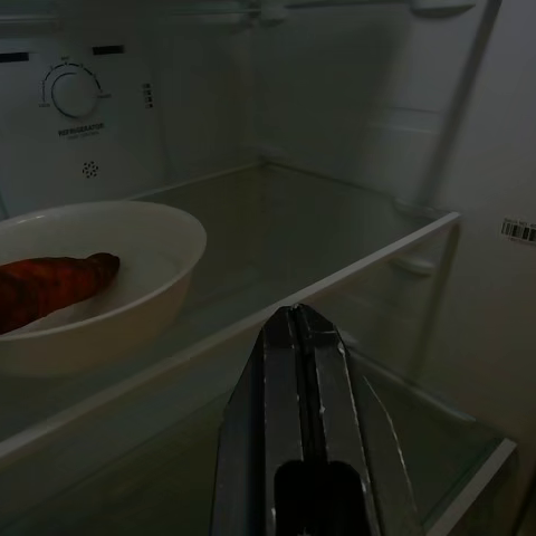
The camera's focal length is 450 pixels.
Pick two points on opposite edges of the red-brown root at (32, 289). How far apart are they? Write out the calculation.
Real size ≈ 3.1 cm
Edge pixels: (25, 259), (39, 318)
Size in pixels = √((39 - 25)² + (318 - 259)²) = 61 px
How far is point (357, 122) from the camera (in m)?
0.451
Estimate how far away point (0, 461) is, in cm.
19.5
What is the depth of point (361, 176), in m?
0.467
